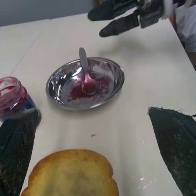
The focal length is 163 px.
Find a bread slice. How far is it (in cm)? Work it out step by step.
Position in the image: (72, 175)
Edges: (31, 172), (112, 172)
Apparent size = 112 - 31 = 81 px
Physical size ~ 9.5 cm
Depth = focal length * physical size / apparent size = 163 * 9.5 / 81 = 19.1 cm
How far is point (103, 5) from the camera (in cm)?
25.1
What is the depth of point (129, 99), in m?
0.263
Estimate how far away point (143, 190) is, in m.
0.171
